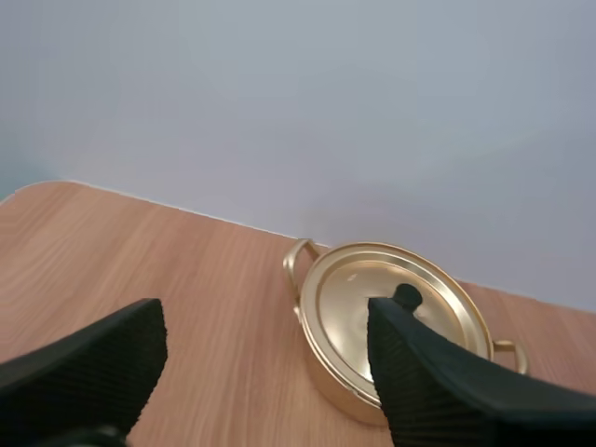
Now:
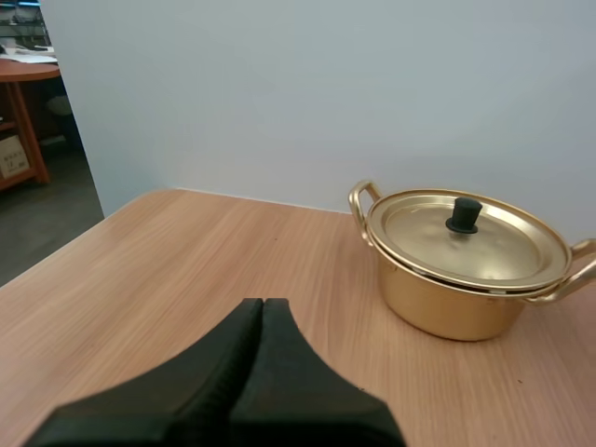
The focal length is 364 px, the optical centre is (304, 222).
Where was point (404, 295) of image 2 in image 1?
[331, 386]
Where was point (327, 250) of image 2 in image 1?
[252, 292]
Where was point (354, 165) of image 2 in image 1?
[291, 189]
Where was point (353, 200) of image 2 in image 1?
[287, 266]
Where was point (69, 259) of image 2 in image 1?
out of view
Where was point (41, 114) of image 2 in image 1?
out of view
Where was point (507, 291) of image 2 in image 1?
hidden
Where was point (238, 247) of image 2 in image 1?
[149, 285]
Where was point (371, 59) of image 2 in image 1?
[327, 81]
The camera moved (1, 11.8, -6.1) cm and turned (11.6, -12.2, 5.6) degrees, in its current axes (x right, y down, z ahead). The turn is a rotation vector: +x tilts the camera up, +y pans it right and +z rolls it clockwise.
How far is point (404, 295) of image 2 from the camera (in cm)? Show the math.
Same point in image 1: (331, 386)
Lens distortion: small
Corrected for the turn = (331, 386) rotated by (-11.6, 12.2, -5.6) degrees = (444, 488)
Disparity in y = 488 - 295 = 193 px
Pixels from centre = 488 - 222 = 266 px
Depth = (focal length × move down - pixels from centre × move ahead) / disparity = (364 × 11.8 - 266 × (-6.1)) / 193 = (4295.2 - (-1622.6)) / 193 = 5917.8 / 193 = 30.7 cm
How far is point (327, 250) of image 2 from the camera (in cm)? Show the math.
Same point in image 1: (252, 292)
Lens distortion: small
Corrected for the turn = (252, 292) rotated by (-11.6, 12.2, -5.6) degrees = (340, 373)
Disparity in y = 373 - 250 = 123 px
Pixels from centre = 373 - 222 = 151 px
Depth = (focal length × move down - pixels from centre × move ahead) / disparity = (364 × 11.8 - 151 × (-6.1)) / 123 = (4295.2 - (-921.1)) / 123 = 5216.3 / 123 = 42.4 cm
